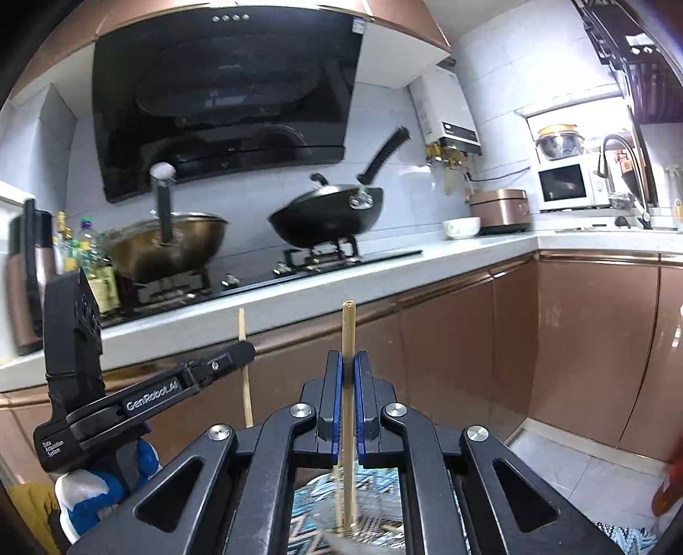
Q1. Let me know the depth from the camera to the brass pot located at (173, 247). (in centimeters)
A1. around 43.5 centimeters

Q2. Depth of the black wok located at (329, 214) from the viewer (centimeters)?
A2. around 58.3 centimeters

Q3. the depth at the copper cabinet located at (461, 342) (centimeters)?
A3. around 53.3 centimeters

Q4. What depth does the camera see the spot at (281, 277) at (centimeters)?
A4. around 50.6 centimeters

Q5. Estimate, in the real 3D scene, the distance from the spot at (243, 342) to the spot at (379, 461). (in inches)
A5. around 6.1 inches

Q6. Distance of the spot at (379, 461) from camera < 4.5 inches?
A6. yes

